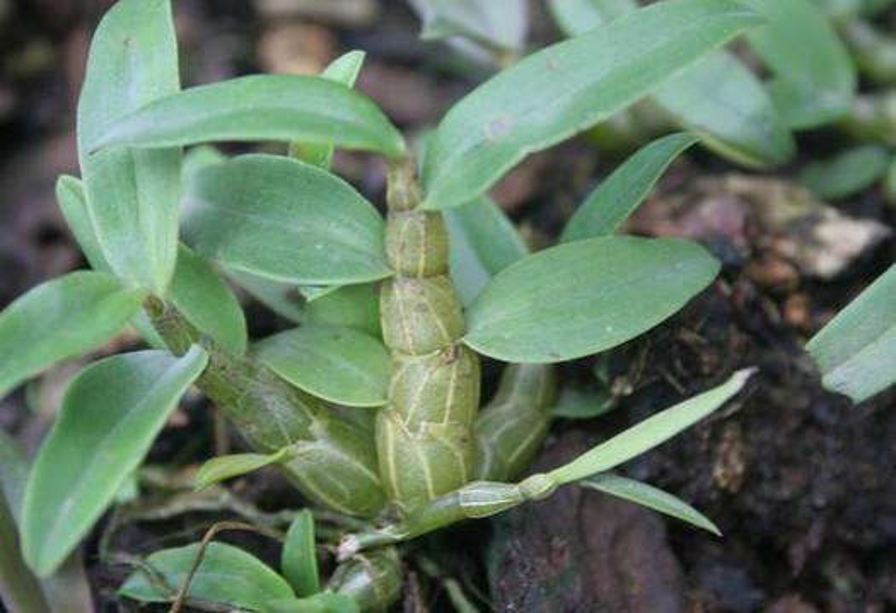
[request] Whats the length of the segmented stem located at column 424, row 359
1. 69 millimetres
2. 41 millimetres
[reply] 1
[request] The segmented stem located at column 424, row 359 width?
[reply] 17 millimetres
[request] I'd like to know the distance between the green leaf located at column 258, row 116 and the segmented stem located at column 424, row 359.
1. 46 millimetres
2. 68 millimetres
3. 22 millimetres
4. 32 millimetres
[reply] 2
